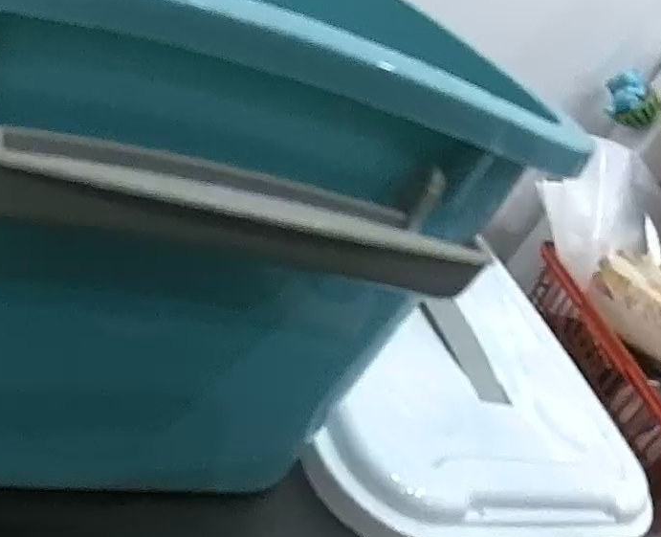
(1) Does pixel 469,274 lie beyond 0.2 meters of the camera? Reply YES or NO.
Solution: NO
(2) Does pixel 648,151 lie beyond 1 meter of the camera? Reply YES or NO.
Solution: NO
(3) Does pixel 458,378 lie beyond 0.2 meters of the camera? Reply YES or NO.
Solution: YES
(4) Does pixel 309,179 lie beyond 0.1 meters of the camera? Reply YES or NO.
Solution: YES
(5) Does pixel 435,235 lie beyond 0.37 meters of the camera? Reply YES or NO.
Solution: NO
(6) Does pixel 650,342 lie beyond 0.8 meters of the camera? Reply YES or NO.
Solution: NO
